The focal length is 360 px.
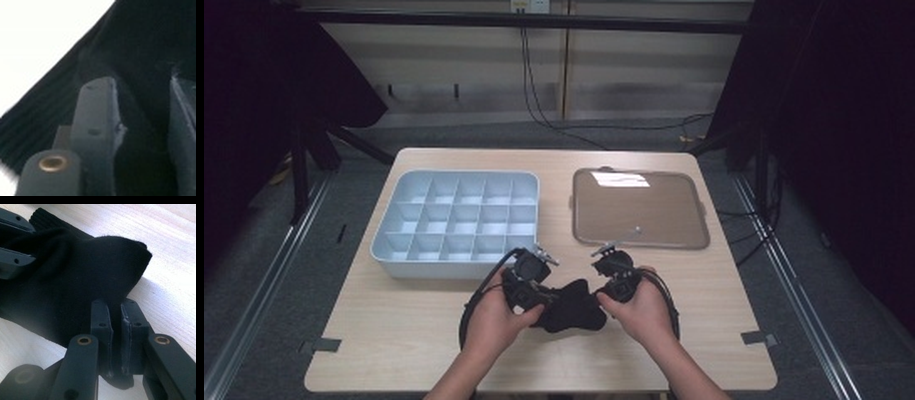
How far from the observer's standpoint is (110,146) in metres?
0.07

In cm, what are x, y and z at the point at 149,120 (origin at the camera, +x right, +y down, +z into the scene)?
(1.5, 0.6, 10.5)

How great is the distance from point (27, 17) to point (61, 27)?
0.63 inches

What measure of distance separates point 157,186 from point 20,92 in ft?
0.26

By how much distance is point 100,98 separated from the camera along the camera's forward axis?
0.09 m

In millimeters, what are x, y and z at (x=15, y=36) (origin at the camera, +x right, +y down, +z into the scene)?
(-37, -27, 158)

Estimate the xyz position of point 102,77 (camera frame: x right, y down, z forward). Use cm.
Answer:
(0.1, -0.6, 11.0)

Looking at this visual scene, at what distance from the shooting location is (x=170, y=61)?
0.11m

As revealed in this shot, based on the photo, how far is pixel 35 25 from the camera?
16.0 centimetres

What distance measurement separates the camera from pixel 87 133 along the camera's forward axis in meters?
0.08

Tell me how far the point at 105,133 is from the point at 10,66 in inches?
3.59

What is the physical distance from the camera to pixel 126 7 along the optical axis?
11.2cm

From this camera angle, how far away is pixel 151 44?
112 mm

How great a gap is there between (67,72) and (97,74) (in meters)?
0.02

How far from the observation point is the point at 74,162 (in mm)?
68

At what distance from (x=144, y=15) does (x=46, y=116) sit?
4.7 cm

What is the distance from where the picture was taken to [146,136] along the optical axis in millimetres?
101
